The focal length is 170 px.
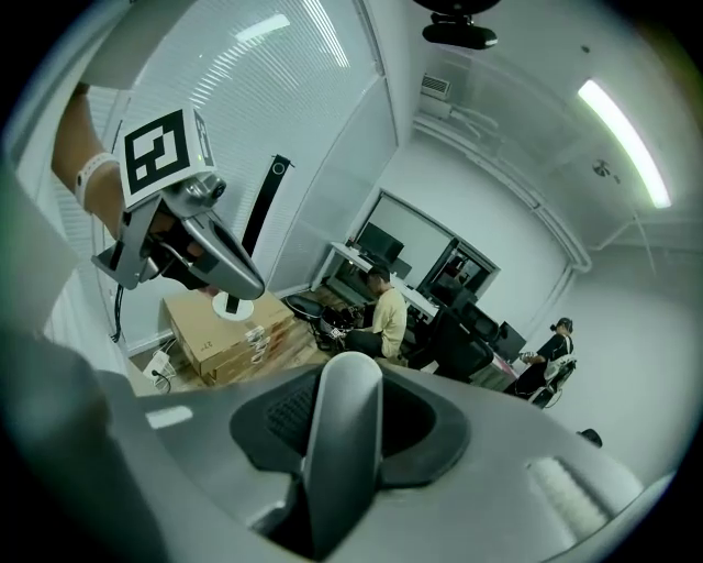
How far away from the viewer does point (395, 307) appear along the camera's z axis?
4.647 ft

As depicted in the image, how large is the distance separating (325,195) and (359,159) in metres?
0.55

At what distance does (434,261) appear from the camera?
2486 mm

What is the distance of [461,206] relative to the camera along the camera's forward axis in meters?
2.08

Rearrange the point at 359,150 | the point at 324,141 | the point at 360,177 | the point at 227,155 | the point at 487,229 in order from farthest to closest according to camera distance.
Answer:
1. the point at 487,229
2. the point at 360,177
3. the point at 359,150
4. the point at 324,141
5. the point at 227,155

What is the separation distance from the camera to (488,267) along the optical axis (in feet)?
7.29

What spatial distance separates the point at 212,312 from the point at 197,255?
946 mm

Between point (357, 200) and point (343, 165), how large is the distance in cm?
72.0

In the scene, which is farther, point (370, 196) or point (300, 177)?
point (370, 196)

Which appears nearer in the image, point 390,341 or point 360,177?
point 390,341

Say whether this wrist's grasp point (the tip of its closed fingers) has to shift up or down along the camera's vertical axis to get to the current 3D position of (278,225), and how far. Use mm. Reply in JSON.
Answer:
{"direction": "up", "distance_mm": 505}

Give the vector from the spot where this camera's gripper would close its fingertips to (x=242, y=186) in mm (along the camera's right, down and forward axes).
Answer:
(-584, -590, 639)

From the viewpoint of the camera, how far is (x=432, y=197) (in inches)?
86.39

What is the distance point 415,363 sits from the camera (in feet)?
4.33

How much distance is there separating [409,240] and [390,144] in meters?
1.42

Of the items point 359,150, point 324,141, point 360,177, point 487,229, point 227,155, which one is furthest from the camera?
point 487,229

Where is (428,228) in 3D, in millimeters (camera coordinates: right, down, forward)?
(1238, -879, 2402)

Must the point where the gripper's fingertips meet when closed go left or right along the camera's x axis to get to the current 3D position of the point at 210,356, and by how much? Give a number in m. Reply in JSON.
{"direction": "left", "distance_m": 0.630}

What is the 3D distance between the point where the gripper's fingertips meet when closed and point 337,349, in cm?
168.6

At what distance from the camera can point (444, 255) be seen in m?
2.42

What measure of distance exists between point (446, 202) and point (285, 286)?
99.66 inches

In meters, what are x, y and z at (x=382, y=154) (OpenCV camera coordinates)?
(0.414, -1.637, 1.775)

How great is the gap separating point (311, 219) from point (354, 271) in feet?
5.89

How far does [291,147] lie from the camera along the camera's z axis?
82.8 centimetres

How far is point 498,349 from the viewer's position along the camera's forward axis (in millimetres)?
1992

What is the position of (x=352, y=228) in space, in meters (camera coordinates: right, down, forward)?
(0.031, -0.847, 2.447)

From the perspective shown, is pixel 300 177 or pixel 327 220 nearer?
pixel 300 177
